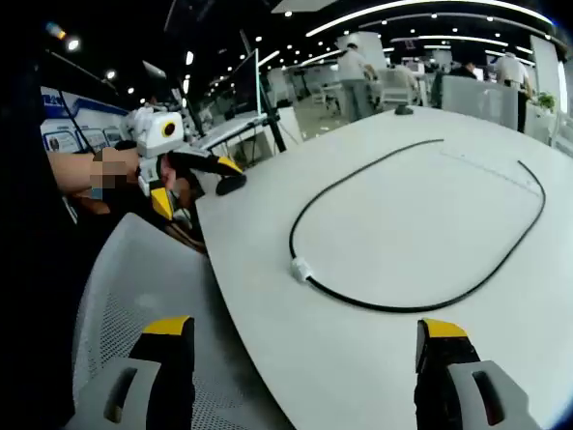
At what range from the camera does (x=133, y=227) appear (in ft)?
0.892

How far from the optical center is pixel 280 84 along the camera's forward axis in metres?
4.837

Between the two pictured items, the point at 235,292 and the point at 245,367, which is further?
the point at 235,292

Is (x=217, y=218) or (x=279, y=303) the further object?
(x=217, y=218)

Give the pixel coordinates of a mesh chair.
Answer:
(144, 301)

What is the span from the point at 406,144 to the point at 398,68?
2715mm

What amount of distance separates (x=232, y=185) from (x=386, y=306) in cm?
48.5

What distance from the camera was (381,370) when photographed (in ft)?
0.446

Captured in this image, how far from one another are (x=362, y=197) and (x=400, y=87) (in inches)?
115.28

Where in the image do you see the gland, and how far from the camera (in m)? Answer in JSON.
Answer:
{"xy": [300, 267], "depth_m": 0.257}

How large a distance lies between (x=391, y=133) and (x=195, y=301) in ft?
2.347

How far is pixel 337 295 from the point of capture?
21.7 cm

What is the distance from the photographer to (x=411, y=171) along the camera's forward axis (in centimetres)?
38.2

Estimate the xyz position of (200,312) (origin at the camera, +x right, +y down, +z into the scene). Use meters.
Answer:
(-0.129, 0.143, 0.259)

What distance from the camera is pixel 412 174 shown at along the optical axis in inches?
14.66

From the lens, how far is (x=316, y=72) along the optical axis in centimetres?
467.6

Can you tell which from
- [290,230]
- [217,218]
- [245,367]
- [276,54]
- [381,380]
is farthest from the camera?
[276,54]

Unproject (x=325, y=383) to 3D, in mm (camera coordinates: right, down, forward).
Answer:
(35, 161, 144)

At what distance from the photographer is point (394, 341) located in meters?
0.155

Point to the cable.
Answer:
[415, 309]
